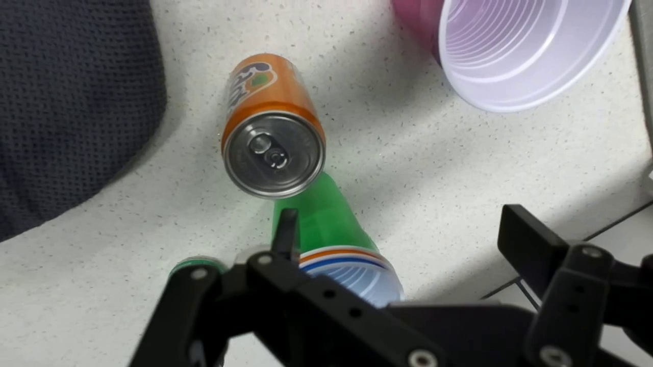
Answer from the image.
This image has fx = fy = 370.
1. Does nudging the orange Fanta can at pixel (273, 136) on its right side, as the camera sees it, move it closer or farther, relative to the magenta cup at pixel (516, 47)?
farther
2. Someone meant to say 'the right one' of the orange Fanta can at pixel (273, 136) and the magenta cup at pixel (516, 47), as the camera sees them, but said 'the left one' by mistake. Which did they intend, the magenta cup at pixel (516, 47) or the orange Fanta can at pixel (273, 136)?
the magenta cup
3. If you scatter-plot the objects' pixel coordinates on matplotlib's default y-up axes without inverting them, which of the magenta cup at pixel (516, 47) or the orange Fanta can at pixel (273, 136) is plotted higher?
the orange Fanta can
